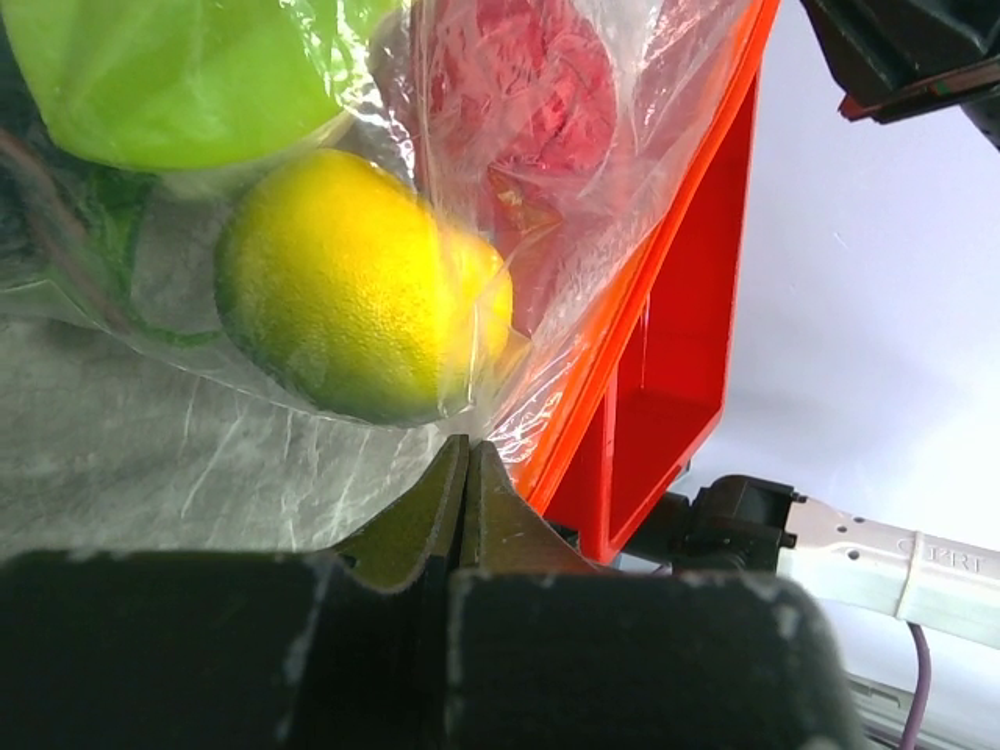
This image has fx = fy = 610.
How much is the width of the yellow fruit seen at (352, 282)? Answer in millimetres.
The yellow fruit seen at (352, 282): about 60 millimetres.
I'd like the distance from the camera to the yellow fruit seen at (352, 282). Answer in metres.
The yellow fruit seen at (352, 282) sits about 0.120 metres away.
